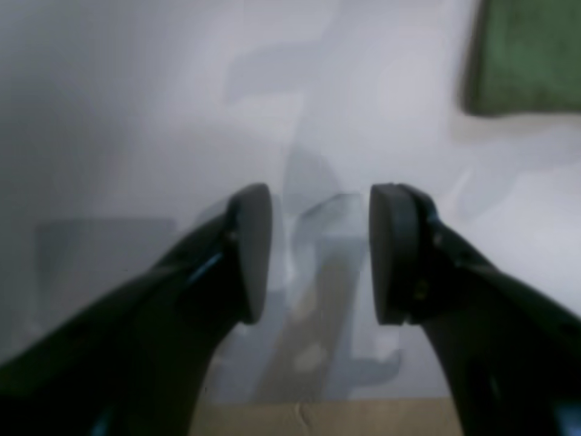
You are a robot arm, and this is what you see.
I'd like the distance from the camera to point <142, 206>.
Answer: About 12.2 centimeters
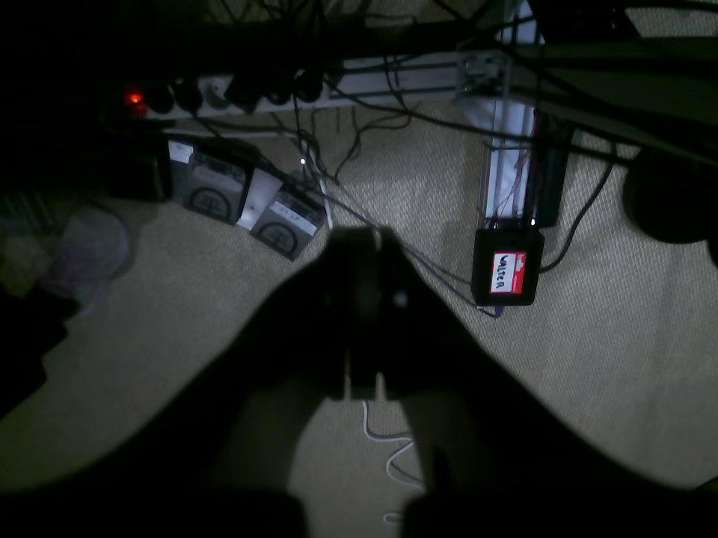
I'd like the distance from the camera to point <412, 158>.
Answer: About 66.8 centimeters
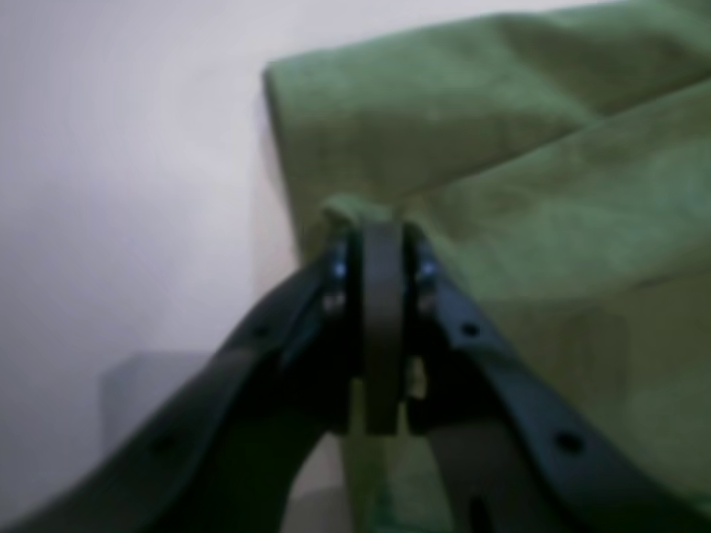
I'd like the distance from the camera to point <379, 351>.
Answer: About 9.5 centimeters
